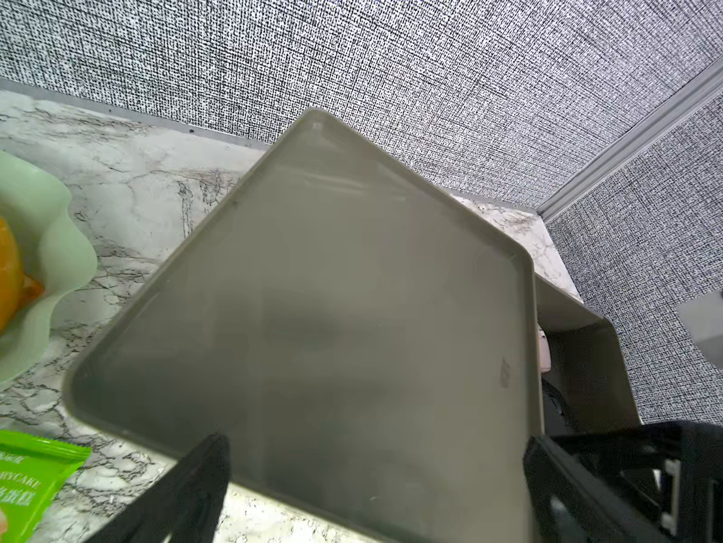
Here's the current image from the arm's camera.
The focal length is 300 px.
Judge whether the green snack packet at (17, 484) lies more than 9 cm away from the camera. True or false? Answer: True.
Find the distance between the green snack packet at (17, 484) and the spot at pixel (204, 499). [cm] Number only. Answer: 23.6
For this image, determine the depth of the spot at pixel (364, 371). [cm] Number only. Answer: 14.3
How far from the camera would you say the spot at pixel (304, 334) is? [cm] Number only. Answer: 13.8
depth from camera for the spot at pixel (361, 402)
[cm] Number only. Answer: 13.7
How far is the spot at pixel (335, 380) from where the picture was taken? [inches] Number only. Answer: 5.3
